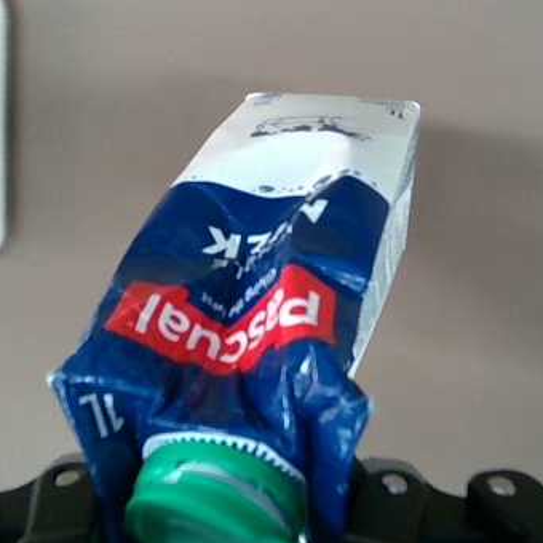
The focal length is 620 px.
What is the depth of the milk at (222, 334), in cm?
12.1
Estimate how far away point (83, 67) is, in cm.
41.9
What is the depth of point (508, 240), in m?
0.405
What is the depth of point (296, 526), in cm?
9.8
